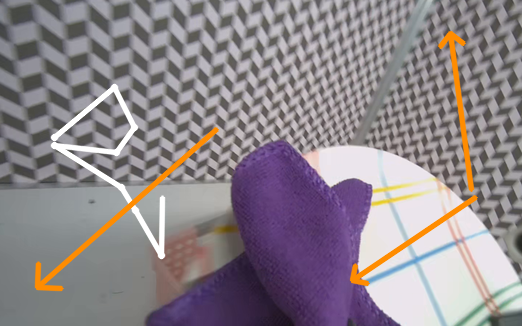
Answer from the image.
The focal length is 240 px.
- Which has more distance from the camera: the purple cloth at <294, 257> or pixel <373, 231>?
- Pixel <373, 231> is the farther one.
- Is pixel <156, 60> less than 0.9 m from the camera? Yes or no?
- yes
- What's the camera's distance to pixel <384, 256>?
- It's about 0.148 m away.
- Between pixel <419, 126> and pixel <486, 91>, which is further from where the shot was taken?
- pixel <419, 126>
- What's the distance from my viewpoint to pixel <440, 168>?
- Depth: 0.621 m.
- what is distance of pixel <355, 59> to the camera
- The depth is 0.655 m.
